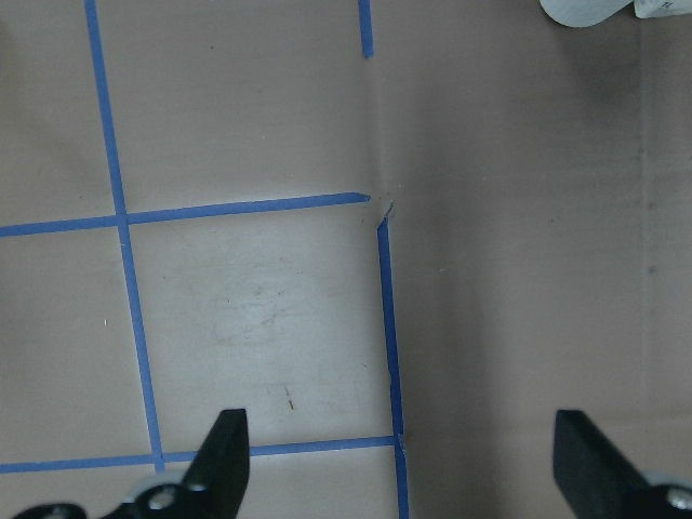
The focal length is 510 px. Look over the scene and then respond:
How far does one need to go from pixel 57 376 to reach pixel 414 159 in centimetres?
39.6

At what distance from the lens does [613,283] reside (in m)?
0.462

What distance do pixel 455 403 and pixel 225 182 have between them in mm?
298

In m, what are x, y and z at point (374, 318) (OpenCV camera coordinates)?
(0.018, 0.056, 0.472)

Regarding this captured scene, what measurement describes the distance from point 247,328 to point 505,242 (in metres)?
0.251

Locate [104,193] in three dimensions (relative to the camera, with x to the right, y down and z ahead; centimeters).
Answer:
(-22.8, -6.0, 45.8)

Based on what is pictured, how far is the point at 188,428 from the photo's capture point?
1.611 ft

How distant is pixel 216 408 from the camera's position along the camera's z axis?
1.600ft

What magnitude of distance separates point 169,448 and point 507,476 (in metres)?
0.332

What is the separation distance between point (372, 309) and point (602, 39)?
1.012 feet

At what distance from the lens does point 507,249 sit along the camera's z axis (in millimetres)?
460

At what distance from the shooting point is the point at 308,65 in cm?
43.9

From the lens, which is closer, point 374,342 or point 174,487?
point 174,487

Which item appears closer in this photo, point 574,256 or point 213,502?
point 213,502

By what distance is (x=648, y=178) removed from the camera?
17.64 inches

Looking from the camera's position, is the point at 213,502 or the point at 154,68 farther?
the point at 154,68

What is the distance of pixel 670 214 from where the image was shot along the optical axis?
452 millimetres

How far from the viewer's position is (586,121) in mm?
442

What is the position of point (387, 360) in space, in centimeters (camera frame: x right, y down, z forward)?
(3.1, 9.6, 47.7)

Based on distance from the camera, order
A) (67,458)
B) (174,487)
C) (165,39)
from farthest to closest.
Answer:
(67,458) > (165,39) > (174,487)

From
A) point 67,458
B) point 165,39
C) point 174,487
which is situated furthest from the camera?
point 67,458

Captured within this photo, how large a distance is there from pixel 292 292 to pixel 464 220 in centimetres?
17.1

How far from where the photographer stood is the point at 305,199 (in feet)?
1.499
